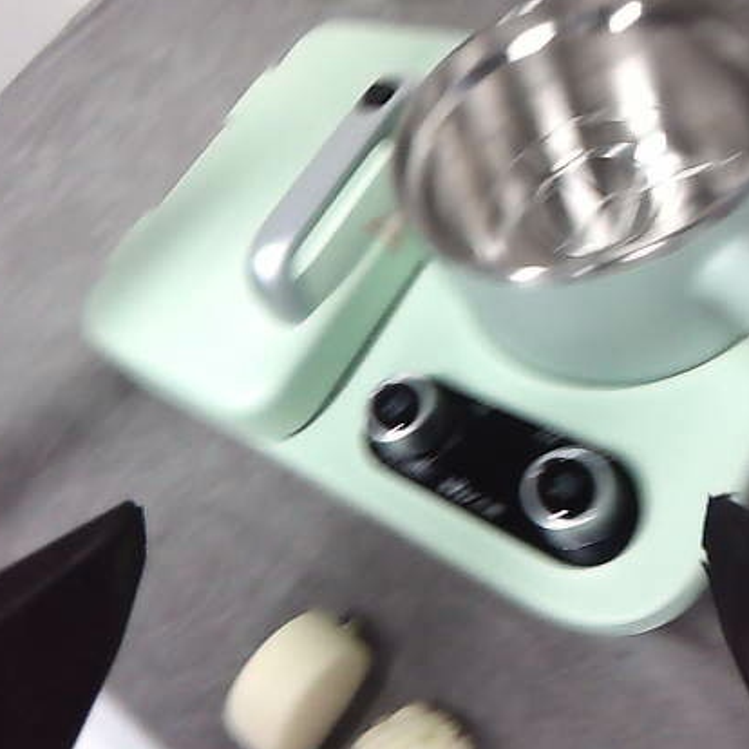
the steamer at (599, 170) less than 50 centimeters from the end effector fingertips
yes

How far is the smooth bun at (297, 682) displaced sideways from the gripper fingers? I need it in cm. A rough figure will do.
5 centimeters left

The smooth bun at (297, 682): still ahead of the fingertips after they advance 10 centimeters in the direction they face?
yes

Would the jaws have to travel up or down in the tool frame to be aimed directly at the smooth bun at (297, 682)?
down

